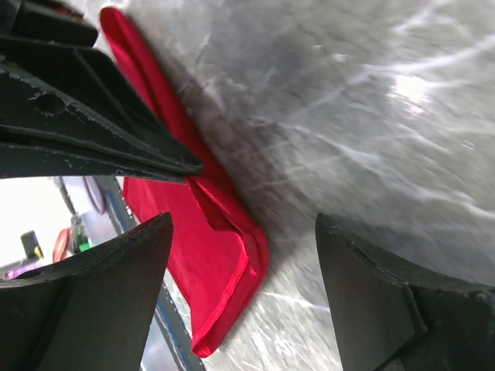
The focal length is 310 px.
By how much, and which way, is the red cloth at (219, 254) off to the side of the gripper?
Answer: Left: 2.2 centimeters.
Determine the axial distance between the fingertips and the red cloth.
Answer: About 3.1 centimeters.
